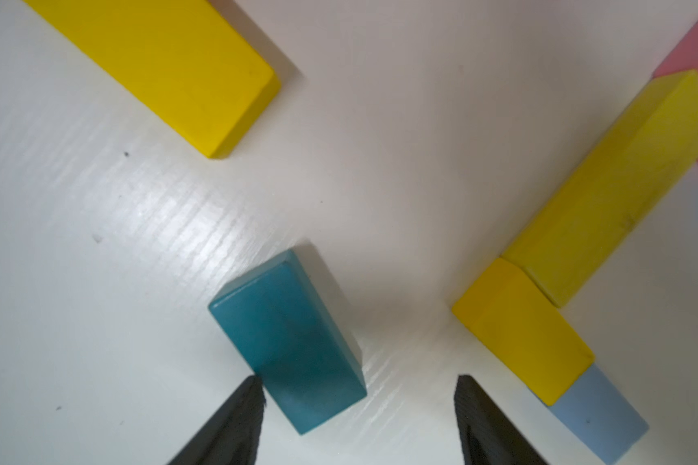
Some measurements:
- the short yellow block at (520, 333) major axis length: 6.3 cm
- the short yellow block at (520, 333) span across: 2.9 cm
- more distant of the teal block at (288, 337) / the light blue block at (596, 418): the light blue block
